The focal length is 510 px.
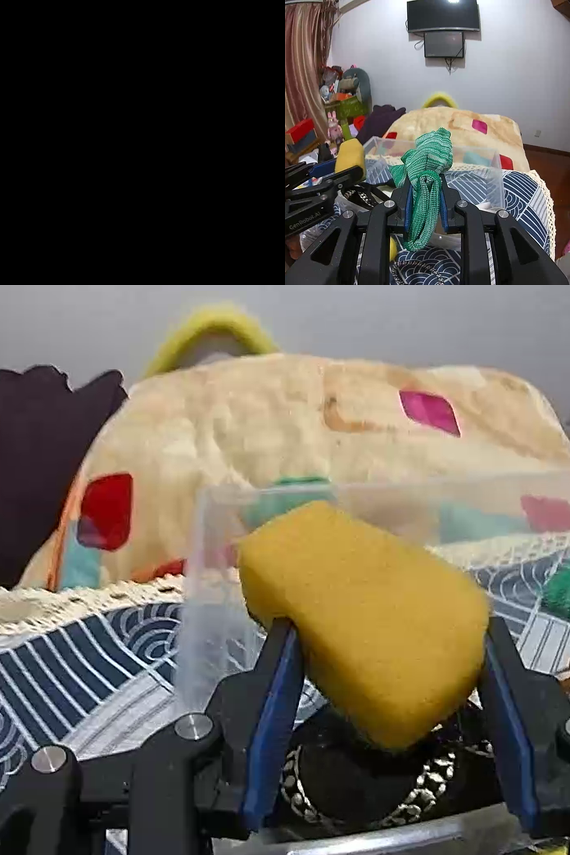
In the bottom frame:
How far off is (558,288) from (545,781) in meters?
1.71

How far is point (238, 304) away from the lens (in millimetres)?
1271

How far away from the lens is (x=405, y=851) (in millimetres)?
127

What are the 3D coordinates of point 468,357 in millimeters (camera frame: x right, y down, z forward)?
(561, -668, 1406)

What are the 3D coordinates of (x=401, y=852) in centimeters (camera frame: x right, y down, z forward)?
(2.9, 8.2, 12.6)

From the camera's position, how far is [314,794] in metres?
0.12

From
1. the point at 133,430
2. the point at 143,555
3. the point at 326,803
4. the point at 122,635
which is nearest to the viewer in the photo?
the point at 326,803

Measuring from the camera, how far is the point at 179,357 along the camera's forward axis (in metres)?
1.33

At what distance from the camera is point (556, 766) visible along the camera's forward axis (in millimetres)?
66

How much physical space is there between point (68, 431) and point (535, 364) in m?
1.47

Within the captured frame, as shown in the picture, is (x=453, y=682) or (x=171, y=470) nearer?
(x=453, y=682)

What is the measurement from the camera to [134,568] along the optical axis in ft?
1.72

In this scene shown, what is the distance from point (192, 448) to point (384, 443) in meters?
0.23

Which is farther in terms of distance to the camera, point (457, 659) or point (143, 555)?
point (143, 555)

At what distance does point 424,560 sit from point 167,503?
1.517 feet

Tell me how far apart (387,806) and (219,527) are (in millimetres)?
146

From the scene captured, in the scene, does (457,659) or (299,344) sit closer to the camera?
(457,659)

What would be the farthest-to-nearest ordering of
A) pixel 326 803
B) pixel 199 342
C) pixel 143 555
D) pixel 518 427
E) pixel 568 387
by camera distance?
pixel 568 387, pixel 199 342, pixel 518 427, pixel 143 555, pixel 326 803

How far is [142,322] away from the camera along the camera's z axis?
127.9 centimetres

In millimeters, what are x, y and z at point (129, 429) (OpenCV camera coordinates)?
(-203, -169, 604)

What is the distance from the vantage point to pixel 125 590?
0.29 m

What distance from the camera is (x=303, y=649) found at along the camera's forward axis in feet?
0.37

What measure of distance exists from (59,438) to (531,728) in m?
0.67
